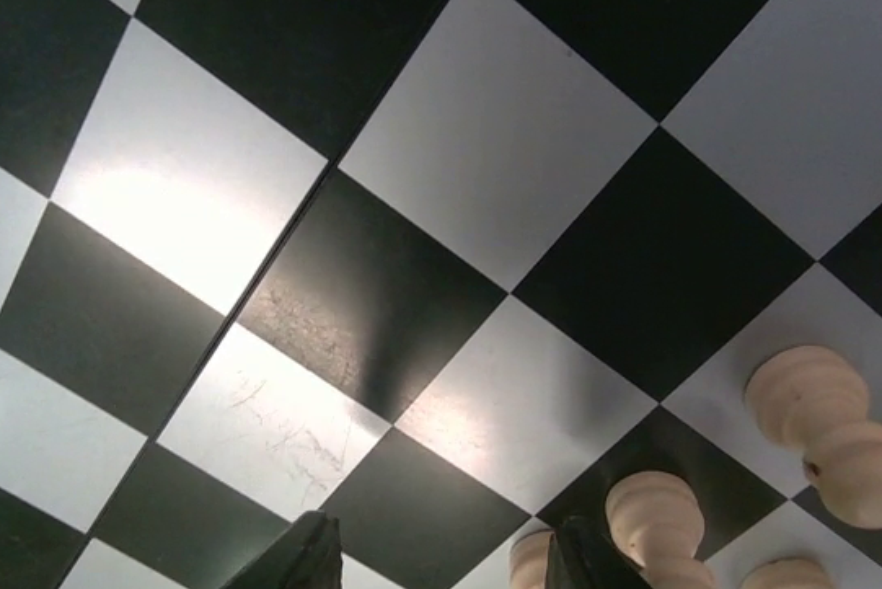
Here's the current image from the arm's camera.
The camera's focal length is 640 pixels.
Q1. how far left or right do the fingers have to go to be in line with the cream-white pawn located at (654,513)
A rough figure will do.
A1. right: 3 cm

